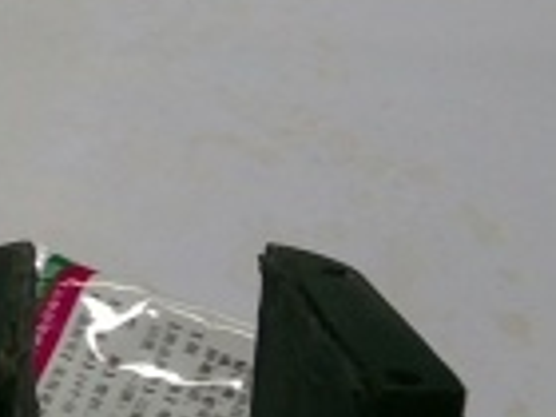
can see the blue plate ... NO
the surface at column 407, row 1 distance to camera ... 28.4 cm
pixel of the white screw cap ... Can't see any white screw cap
